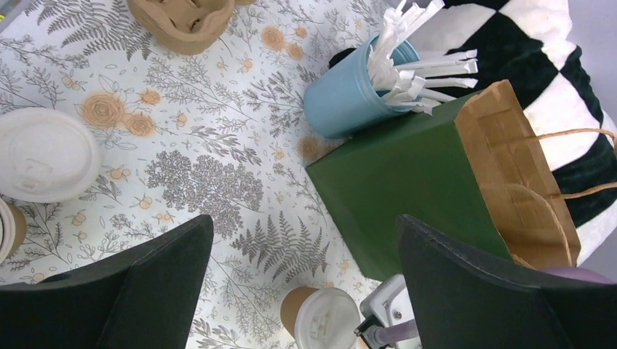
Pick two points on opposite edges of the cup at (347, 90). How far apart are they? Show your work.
Actual size ≈ 9.5 cm
Edge pixels: (336, 65), (365, 127)
Size in pixels = √((365 − 336)² + (127 − 65)²) = 68 px
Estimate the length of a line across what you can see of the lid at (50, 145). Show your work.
Actual size ≈ 9.2 cm
Edge pixels: (50, 109), (50, 201)
Size in pixels = 201 − 109 = 92 px
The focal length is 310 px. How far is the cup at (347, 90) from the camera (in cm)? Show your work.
Distance = focal length × actual size / size in pixels = 310 × 9.5 / 68 = 43.3 cm
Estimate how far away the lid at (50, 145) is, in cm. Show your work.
Distance = focal length × actual size / size in pixels = 310 × 9.2 / 92 = 31.0 cm
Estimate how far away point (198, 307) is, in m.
0.40
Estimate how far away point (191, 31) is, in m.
0.39
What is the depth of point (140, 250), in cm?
9.7
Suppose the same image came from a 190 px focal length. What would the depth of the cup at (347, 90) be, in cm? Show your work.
Distance = focal length × actual size / size in pixels = 190 × 9.5 / 68 = 26.5 cm
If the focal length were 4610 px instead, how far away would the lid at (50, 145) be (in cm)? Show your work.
Distance = focal length × actual size / size in pixels = 4610 × 9.2 / 92 = 461.0 cm
